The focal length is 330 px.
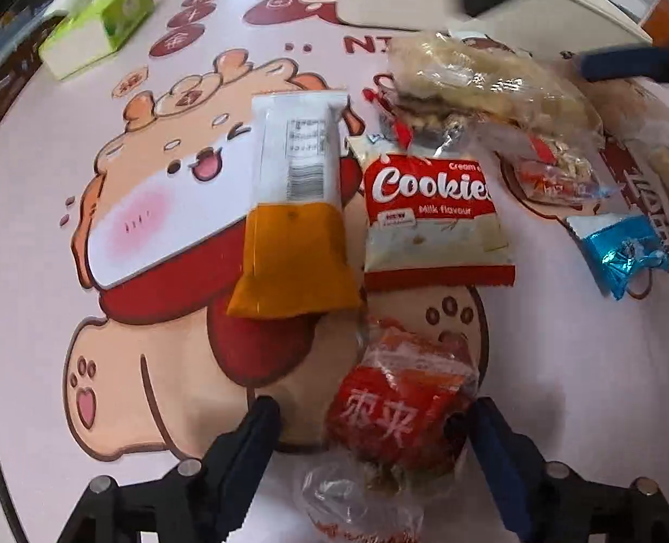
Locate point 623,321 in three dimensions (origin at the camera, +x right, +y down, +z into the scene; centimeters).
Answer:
(15.8, 2.2, 13.1)

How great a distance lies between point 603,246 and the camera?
5.16 inches

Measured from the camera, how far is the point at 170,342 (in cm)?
12.9

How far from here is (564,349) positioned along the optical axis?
0.13 meters

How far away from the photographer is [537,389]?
0.392ft

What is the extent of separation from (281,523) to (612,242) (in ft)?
0.68

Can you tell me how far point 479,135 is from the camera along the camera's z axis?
13.4 centimetres

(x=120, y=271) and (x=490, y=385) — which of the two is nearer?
(x=490, y=385)

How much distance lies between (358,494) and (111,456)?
11.3 centimetres

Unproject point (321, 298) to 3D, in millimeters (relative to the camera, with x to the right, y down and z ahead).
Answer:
(-5, 10, 122)

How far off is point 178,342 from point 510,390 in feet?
0.47

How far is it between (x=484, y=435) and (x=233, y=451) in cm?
7.5

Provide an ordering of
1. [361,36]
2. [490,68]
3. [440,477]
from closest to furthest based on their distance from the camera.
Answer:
1. [440,477]
2. [490,68]
3. [361,36]

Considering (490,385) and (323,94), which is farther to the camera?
(323,94)

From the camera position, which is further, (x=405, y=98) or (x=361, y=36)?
(x=361, y=36)

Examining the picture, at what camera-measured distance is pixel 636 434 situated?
10.6 centimetres

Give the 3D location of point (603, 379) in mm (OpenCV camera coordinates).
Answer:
(134, 50, 119)

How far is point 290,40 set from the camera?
21.6cm

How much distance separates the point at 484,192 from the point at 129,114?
237mm

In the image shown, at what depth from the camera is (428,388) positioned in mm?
95

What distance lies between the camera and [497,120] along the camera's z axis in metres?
0.13

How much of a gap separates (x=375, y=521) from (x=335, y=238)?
0.10 metres

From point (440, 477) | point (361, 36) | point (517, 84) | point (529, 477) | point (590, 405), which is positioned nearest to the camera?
point (529, 477)
